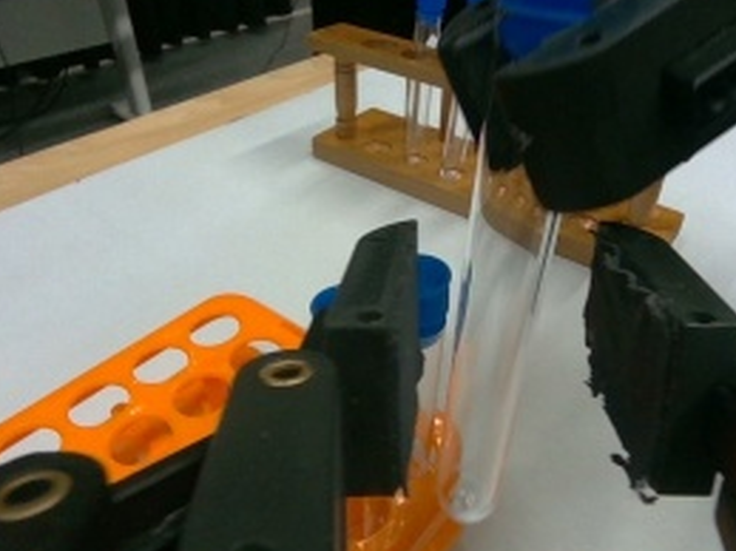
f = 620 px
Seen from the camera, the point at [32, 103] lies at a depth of 199.5 centimetres.
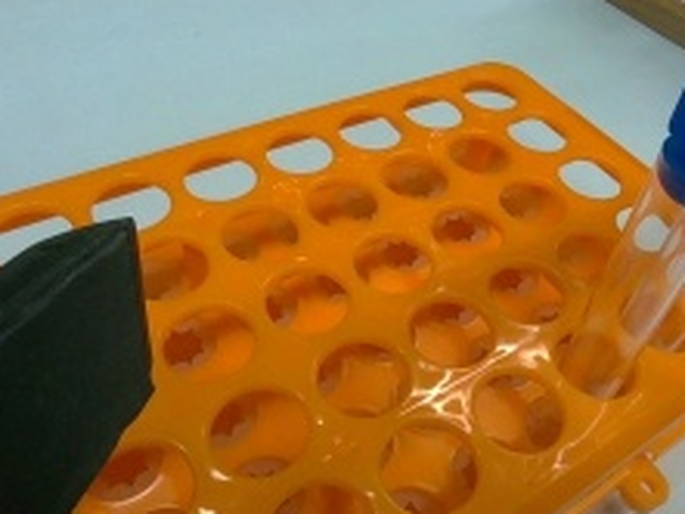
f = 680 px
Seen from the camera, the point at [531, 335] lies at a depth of 14.5 centimetres.
